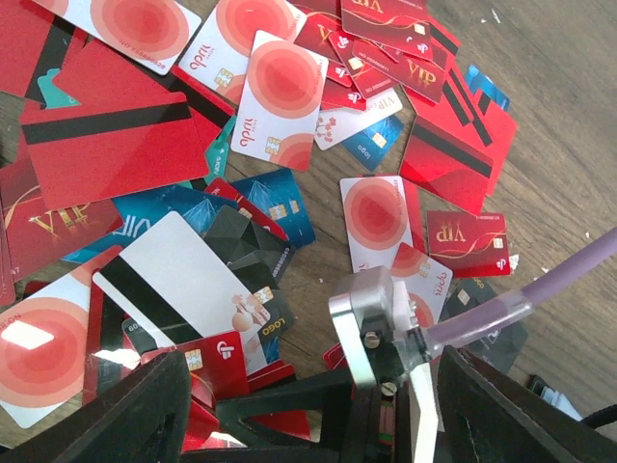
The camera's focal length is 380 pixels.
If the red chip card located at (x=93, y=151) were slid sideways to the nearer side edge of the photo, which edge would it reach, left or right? left
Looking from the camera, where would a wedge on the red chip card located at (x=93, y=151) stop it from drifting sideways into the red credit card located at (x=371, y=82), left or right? right
